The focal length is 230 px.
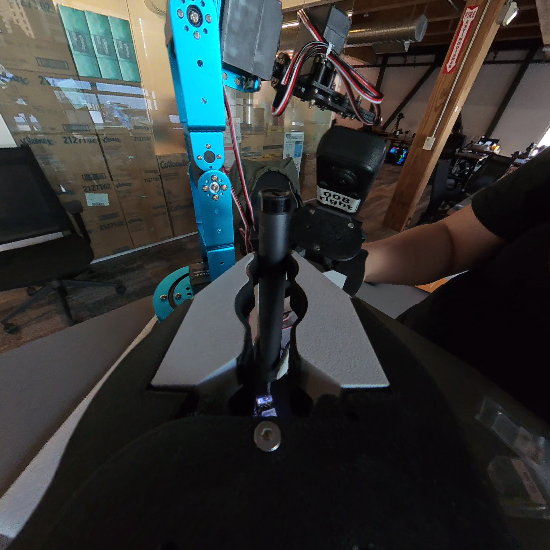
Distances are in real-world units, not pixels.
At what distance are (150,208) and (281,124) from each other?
1.89 m

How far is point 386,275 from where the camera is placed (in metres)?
0.36

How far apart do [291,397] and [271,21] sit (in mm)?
312

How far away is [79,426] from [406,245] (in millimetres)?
398

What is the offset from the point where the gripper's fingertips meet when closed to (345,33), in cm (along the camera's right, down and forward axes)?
(5.0, -15.6, 1.1)

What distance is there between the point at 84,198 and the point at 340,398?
2.51 meters

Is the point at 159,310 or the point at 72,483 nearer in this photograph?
the point at 72,483

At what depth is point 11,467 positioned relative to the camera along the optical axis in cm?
19.0

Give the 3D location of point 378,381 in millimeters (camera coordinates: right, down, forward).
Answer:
(29, 30, 65)

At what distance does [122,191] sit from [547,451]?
2.62m

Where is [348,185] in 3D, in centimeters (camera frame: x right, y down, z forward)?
(5.5, -6.8, 17.5)

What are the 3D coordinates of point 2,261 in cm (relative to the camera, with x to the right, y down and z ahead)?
(-160.2, -8.0, 135.7)

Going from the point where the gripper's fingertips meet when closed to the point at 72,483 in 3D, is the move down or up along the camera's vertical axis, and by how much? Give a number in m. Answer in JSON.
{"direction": "down", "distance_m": 0.057}

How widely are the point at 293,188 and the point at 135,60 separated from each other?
1.51 meters

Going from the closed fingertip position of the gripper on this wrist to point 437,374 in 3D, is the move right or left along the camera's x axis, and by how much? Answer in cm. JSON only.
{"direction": "right", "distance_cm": 20.6}

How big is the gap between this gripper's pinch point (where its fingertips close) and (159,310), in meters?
0.15

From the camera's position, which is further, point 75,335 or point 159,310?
point 75,335

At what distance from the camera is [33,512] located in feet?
0.14

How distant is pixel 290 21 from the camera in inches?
140.94

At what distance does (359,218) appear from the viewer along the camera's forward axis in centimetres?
343.2

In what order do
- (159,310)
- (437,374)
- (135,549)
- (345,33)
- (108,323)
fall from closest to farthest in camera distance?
(135,549) → (345,33) → (159,310) → (437,374) → (108,323)

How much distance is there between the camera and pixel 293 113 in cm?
293.7

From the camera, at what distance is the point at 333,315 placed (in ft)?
0.28

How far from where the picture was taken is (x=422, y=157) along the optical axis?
2680 mm

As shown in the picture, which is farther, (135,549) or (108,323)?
(108,323)

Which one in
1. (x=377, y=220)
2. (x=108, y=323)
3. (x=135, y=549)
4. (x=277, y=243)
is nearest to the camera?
(x=135, y=549)

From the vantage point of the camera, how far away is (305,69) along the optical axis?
0.17 meters
